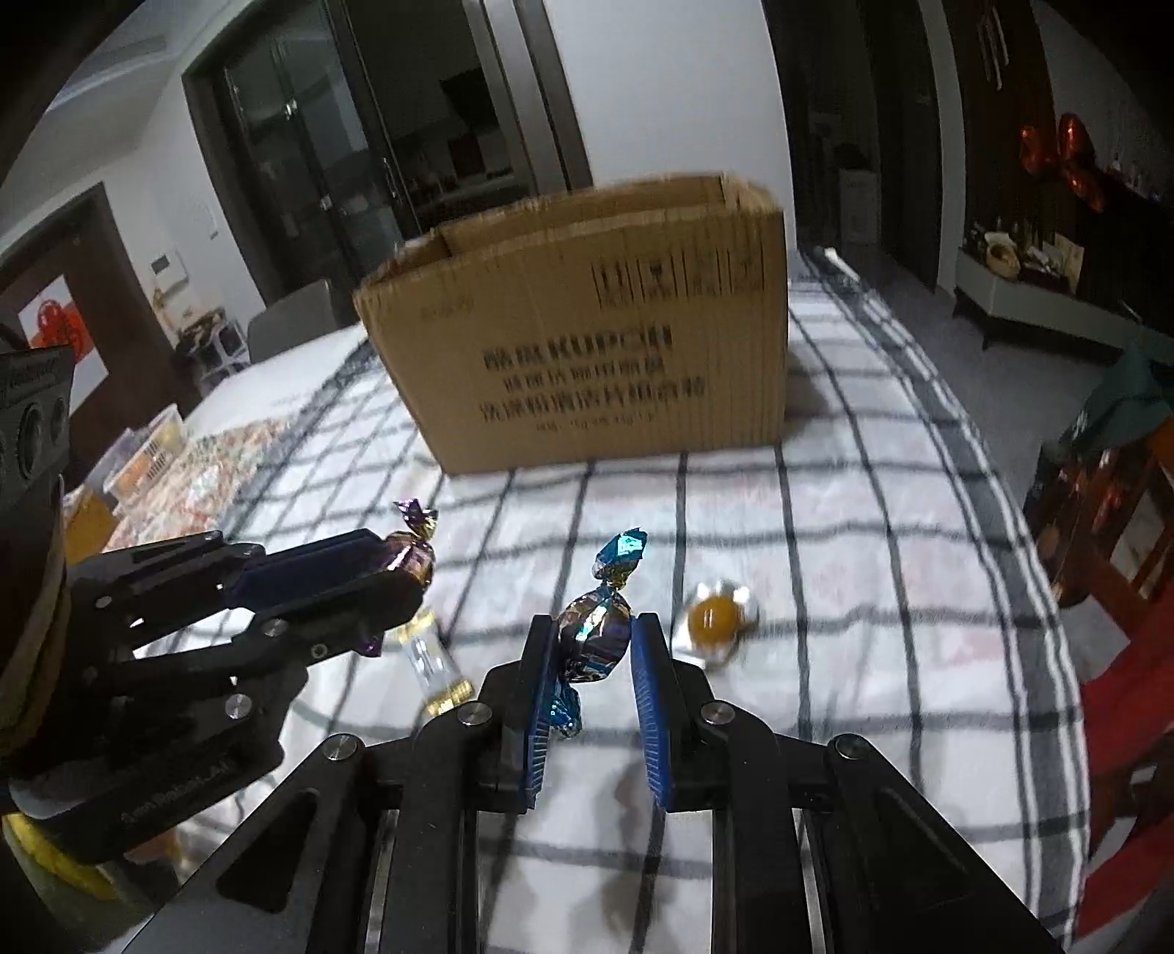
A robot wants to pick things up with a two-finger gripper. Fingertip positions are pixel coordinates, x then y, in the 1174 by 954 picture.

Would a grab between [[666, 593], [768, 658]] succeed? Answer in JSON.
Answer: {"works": true}

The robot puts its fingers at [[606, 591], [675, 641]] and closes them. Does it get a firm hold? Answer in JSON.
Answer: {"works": false, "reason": "misses"}

